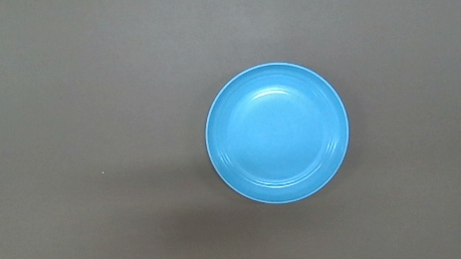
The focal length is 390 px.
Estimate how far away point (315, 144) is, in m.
0.554
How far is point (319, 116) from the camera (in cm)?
54.8
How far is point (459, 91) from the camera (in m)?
0.545
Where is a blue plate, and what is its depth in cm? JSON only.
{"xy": [278, 119], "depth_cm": 55.1}
